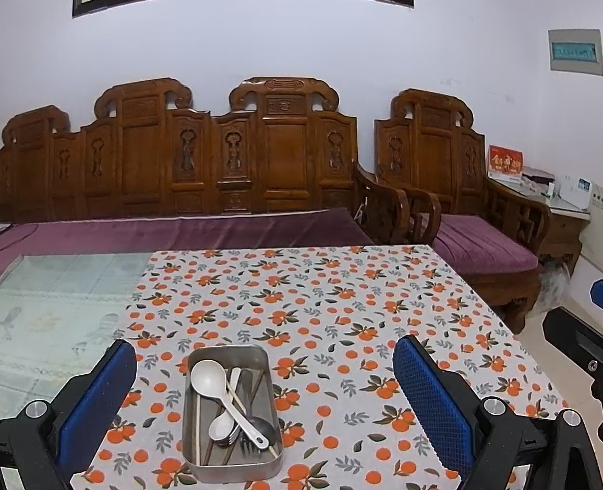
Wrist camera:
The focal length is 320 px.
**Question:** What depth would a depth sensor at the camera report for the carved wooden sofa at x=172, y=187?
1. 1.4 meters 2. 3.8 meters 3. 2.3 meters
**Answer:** 1. 1.4 meters

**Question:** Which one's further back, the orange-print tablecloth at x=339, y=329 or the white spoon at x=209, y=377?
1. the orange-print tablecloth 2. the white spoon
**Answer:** 1. the orange-print tablecloth

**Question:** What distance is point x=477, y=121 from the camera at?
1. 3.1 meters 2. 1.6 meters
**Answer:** 2. 1.6 meters

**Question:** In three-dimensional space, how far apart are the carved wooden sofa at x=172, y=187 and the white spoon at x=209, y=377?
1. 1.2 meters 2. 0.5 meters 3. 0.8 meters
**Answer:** 1. 1.2 meters

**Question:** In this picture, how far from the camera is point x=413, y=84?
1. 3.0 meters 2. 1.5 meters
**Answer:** 2. 1.5 meters

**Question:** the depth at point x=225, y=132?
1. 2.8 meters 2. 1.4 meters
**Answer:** 2. 1.4 meters

